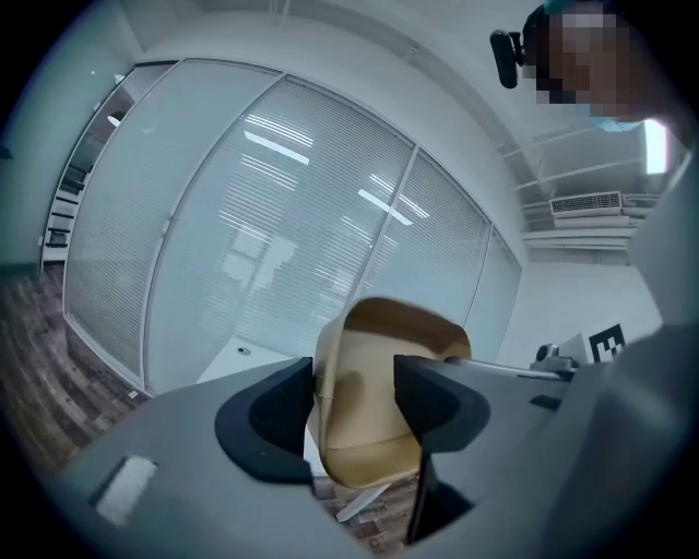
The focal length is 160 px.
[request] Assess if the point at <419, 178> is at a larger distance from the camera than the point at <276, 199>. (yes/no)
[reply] Yes.
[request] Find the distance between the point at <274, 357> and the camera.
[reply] 73.0 centimetres.
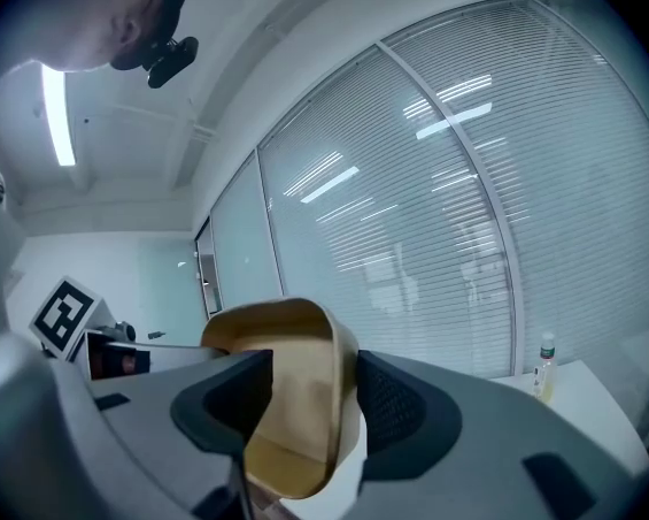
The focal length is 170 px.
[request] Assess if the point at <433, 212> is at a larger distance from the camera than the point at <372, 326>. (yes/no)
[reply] No.
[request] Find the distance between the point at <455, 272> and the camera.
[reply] 52.9 centimetres.
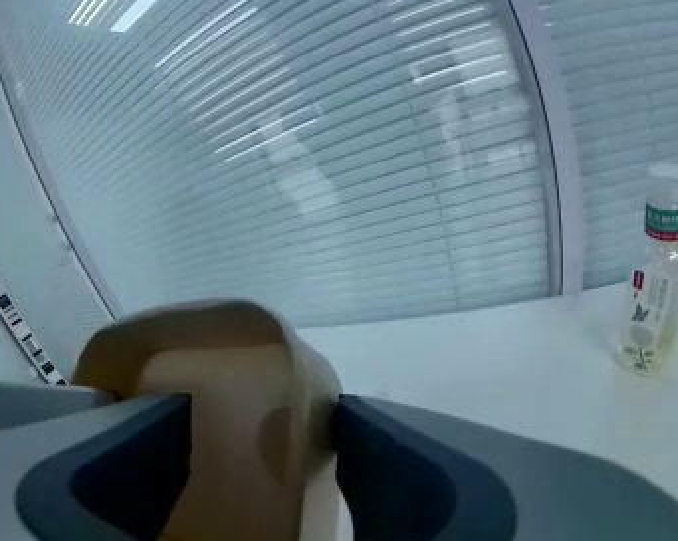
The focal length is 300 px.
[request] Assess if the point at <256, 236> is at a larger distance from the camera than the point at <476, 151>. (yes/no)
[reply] Yes.
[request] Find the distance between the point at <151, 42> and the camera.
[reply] 36.9 centimetres.
